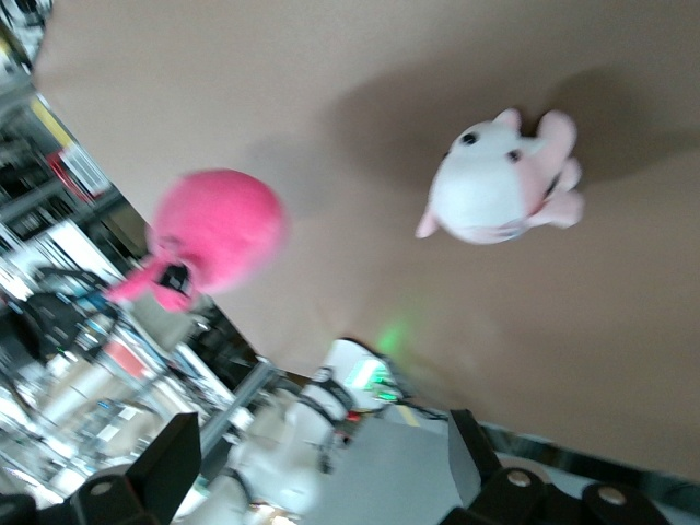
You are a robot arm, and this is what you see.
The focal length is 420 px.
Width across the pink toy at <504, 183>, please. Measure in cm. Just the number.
10.8
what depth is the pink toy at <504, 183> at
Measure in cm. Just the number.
36.8
